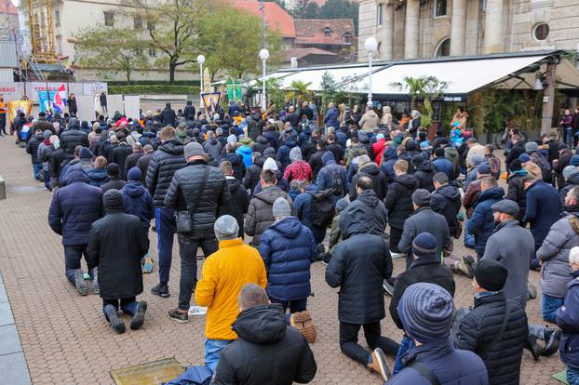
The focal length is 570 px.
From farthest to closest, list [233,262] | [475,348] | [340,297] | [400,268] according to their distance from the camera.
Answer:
[400,268] > [340,297] > [233,262] > [475,348]

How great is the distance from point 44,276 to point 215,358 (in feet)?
16.7

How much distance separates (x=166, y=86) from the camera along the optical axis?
182 feet

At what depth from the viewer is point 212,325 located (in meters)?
5.19

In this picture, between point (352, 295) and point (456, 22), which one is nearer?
point (352, 295)

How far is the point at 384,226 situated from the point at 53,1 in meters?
63.1

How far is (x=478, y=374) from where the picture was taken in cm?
304

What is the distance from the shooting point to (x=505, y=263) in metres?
5.94

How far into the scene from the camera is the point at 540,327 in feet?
21.3

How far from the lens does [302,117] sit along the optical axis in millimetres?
20281

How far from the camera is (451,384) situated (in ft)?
9.66

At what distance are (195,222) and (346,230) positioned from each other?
1898mm

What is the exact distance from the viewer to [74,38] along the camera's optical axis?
58.6 meters

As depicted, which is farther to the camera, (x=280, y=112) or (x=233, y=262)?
(x=280, y=112)

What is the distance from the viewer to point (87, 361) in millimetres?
6273

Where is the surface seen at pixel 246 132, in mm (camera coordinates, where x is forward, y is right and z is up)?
(18438, -1411, 1957)

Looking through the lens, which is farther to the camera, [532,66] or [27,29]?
[27,29]

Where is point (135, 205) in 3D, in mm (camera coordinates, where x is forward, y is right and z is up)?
(8797, -2396, -210)

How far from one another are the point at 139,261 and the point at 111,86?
49224 millimetres

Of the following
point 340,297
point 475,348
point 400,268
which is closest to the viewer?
point 475,348

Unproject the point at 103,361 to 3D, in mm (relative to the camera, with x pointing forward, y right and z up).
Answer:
(6262, -2056, -1871)

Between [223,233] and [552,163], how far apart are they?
35.0ft

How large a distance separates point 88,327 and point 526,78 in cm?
2014
